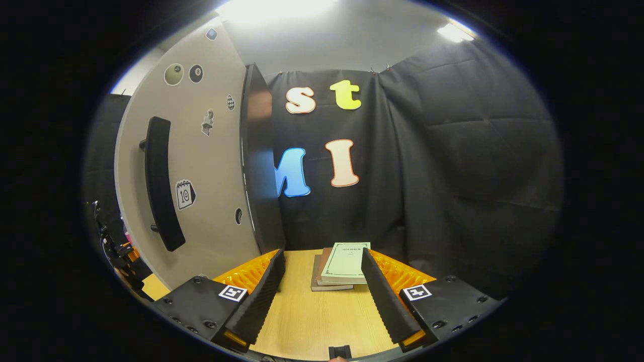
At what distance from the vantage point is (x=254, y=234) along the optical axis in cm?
41.4

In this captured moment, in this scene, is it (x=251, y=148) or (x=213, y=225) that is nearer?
(x=213, y=225)

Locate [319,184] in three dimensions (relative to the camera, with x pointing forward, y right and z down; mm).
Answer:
(893, -17, -3)

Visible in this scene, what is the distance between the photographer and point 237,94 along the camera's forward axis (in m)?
0.33

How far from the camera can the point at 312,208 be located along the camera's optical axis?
2.939 ft

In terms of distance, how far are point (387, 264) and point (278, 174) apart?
83.7 centimetres

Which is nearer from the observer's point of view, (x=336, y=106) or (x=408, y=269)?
(x=408, y=269)

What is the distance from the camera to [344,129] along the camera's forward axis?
885 mm

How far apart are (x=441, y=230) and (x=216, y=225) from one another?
85.8 centimetres

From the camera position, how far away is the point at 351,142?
0.89 metres

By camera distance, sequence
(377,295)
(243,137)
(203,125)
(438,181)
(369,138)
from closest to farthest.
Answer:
1. (377,295)
2. (203,125)
3. (243,137)
4. (438,181)
5. (369,138)

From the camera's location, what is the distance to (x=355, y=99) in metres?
0.88

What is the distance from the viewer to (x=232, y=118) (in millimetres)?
323

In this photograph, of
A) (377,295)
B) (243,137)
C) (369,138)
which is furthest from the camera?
(369,138)

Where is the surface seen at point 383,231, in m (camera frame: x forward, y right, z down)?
(0.871, 0.361, 0.315)

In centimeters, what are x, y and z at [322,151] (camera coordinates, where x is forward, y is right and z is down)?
(88.9, -0.3, -21.7)

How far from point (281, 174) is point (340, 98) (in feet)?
2.17

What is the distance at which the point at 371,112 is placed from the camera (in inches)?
34.65

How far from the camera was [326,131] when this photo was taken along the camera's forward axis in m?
0.89

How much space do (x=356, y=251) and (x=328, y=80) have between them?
3.856 ft

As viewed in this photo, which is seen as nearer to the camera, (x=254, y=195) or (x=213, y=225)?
(x=213, y=225)

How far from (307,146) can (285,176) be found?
234 mm

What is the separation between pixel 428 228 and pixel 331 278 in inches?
21.60
